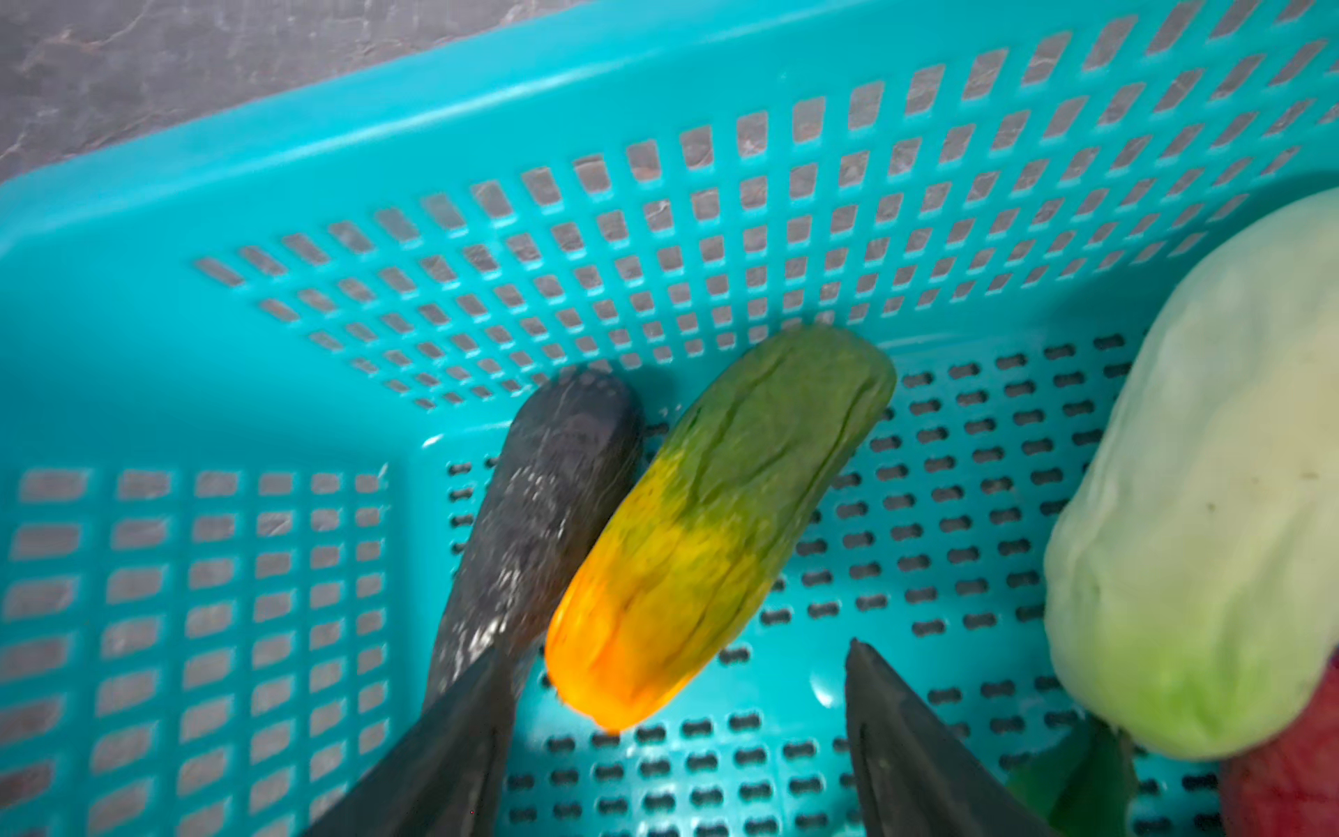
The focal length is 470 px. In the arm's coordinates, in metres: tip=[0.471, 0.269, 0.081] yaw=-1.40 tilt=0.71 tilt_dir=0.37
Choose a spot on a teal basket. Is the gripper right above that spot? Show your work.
Teal basket: pixel (300, 289)
Going straight down, the gripper lands at: (686, 642)
Error right in the picture ~ -0.083 m
Error up in the picture ~ 0.077 m
Picture right, in the arm's axes = (cos(yaw), sin(yaw)) = (cos(-1.40), sin(-1.40)) = (0.170, -0.985)
Picture up, in the arm's axes = (-sin(yaw), cos(yaw)) = (0.985, 0.170)
Move = error right * picture right + error up * picture up = -0.083 * (0.170, -0.985) + 0.077 * (0.985, 0.170) = (0.062, 0.095) m
New position = tip + move = (0.471, 0.269) + (0.062, 0.095) = (0.533, 0.364) m
Length of the move = sqrt(0.062**2 + 0.095**2) = 0.113 m
Lined up (within 0.02 m)? 0.113 >= 0.02, so no
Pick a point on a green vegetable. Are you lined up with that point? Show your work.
Green vegetable: pixel (1192, 562)
Going straight down, the gripper lands at: (686, 642)
Error right in the picture ~ 0.110 m
Error up in the picture ~ 0.019 m
Picture right, in the arm's axes = (cos(yaw), sin(yaw)) = (cos(-1.40), sin(-1.40)) = (0.170, -0.985)
Picture up, in the arm's axes = (-sin(yaw), cos(yaw)) = (0.985, 0.170)
Move = error right * picture right + error up * picture up = 0.110 * (0.170, -0.985) + 0.019 * (0.985, 0.170) = (0.037, -0.105) m
New position = tip + move = (0.471, 0.269) + (0.037, -0.105) = (0.508, 0.164) m
Length of the move = sqrt(0.037**2 + (-0.105)**2) = 0.111 m
Lined up (within 0.02 m)? 0.111 >= 0.02, so no
